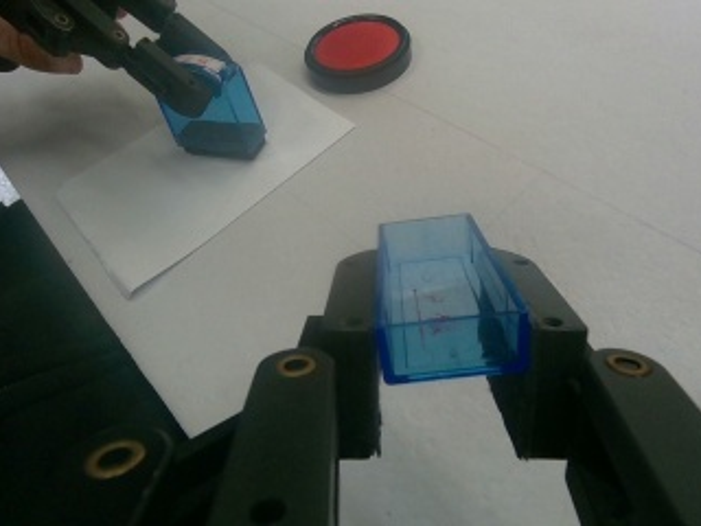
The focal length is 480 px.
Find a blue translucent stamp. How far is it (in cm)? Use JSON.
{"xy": [426, 336], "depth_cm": 7.9}
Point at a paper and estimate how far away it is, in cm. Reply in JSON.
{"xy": [156, 200], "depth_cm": 26.5}
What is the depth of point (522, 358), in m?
0.076
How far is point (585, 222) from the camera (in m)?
0.218
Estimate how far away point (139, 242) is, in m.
0.249
